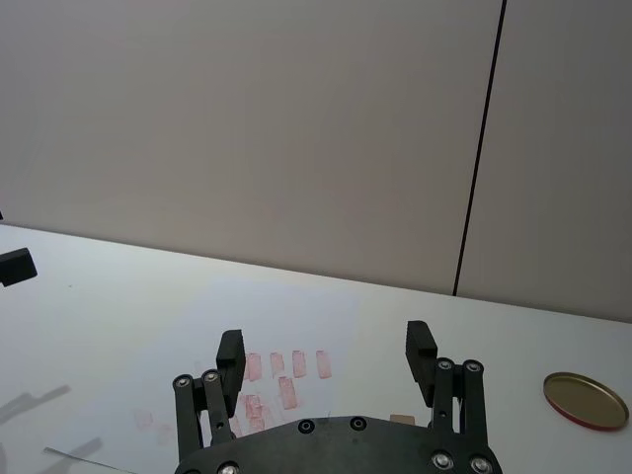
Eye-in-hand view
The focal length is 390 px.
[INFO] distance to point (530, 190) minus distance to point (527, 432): 123 millimeters.
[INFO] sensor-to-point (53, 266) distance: 588 millimeters.
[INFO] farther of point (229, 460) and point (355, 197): Point (355, 197).
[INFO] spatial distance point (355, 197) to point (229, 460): 450 millimeters.
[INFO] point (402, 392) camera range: 375 millimeters.
